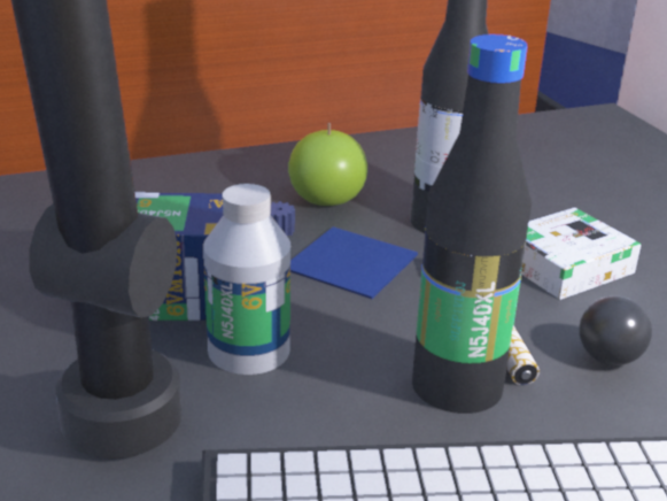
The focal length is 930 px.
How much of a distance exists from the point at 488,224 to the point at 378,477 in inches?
6.06

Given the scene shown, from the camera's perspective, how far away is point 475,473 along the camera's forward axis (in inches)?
20.67

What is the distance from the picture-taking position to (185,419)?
0.582 metres

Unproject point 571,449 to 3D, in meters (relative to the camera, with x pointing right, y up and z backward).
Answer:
(0.137, -0.115, -0.546)

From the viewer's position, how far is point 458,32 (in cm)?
72.3

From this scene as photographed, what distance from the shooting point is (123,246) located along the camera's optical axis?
0.487 meters

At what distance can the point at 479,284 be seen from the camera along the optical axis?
0.549 metres

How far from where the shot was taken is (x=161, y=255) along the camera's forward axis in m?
0.518

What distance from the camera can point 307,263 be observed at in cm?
74.8

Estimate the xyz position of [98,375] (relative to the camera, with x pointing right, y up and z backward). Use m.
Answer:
(-0.136, -0.072, -0.534)

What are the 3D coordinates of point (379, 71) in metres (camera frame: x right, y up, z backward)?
(0.057, 0.222, -1.166)

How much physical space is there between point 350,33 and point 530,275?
498 millimetres

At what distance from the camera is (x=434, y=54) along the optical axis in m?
0.739

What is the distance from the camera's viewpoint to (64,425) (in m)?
0.548

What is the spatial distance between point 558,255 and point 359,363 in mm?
189

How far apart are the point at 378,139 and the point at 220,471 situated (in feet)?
1.740

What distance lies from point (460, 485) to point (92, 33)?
0.305 m
